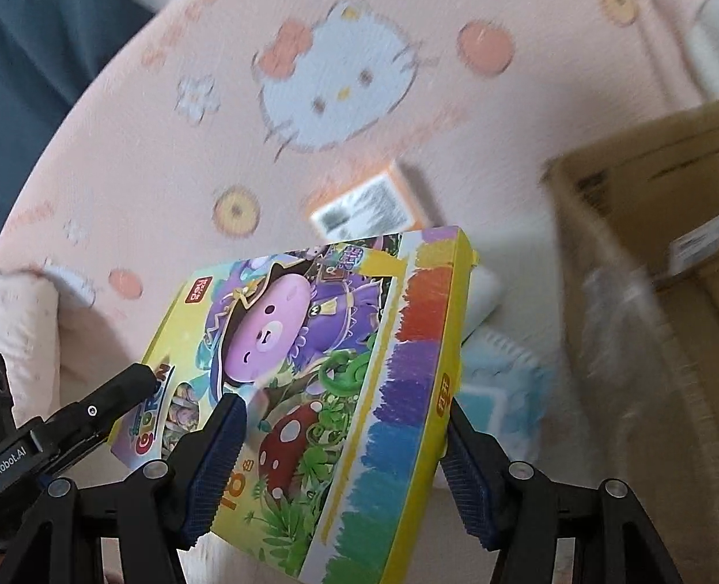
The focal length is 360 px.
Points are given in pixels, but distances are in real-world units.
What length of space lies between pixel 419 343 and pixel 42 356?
25.53 inches

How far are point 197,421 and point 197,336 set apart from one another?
0.053 meters

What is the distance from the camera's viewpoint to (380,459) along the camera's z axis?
94mm

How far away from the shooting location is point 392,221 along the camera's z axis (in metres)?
0.372

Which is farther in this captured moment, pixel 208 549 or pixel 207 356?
pixel 208 549

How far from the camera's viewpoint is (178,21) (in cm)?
27.0

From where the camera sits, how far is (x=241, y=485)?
11.2 centimetres

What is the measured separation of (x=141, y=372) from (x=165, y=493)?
0.132 metres

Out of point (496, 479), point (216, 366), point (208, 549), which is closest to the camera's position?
point (496, 479)

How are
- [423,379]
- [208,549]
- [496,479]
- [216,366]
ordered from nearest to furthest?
[496,479] → [423,379] → [216,366] → [208,549]

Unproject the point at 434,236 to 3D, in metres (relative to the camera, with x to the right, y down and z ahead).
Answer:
(0.029, -0.022, 0.136)

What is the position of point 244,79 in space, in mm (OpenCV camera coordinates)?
(-124, -240, 331)

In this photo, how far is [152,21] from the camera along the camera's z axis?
0.859 feet

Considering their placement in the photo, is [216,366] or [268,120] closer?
[216,366]

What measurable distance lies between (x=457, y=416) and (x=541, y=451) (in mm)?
245

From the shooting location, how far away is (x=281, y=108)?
0.359 metres

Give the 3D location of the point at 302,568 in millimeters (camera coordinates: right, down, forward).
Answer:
(-16, 84, 83)

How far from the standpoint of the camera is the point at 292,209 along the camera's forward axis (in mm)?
418

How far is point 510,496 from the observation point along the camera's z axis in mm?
69

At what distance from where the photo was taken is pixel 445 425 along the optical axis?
101 mm

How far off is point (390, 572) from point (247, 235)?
40.2 cm

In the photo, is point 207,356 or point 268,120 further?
point 268,120

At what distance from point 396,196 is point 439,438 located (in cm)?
30.0
